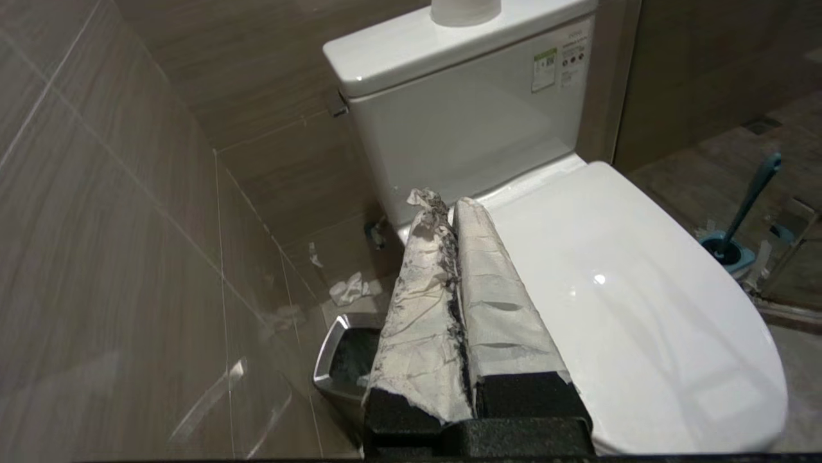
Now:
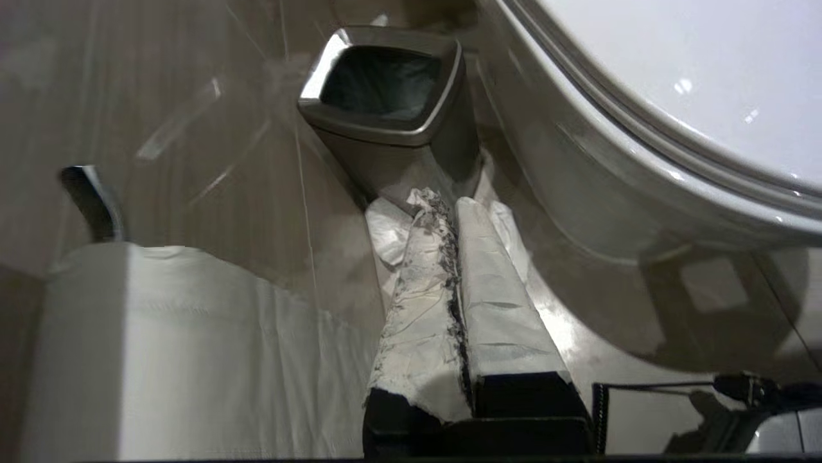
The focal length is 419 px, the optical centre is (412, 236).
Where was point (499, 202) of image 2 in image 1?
hidden
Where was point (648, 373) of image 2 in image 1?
out of view
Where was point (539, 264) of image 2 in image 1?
out of view
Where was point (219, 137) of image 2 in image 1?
[272, 441]
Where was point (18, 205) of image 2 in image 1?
out of view
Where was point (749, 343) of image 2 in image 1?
out of view
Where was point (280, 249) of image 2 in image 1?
out of view
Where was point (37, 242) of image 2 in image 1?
out of view
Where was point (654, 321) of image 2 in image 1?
out of view
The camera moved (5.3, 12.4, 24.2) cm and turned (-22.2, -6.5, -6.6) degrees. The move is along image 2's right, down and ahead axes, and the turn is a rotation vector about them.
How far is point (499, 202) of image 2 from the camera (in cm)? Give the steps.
In image 1: hidden, so can't triangulate
Depth by eye ≈ 80.7 cm
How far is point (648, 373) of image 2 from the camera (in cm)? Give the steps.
In image 1: out of view, so can't triangulate
Depth by eye ≈ 63.9 cm
